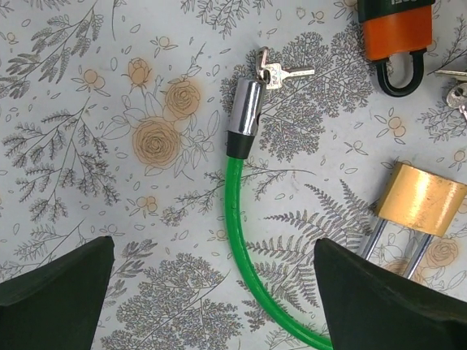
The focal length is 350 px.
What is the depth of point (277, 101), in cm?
26.8
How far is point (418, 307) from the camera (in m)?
0.076
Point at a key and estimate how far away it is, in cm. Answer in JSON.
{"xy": [273, 75], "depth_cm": 25.9}
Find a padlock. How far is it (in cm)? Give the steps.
Pixel: (421, 200)
Endpoints: (377, 203), (442, 234)
Size in the image = √((442 - 377)² + (234 - 203)²) = 72 px
Actual size ≈ 5.7 cm
Depth = focal length × actual size / size in the image = 350 × 5.7 / 72 = 27.7 cm
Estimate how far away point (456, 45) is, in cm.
25.1
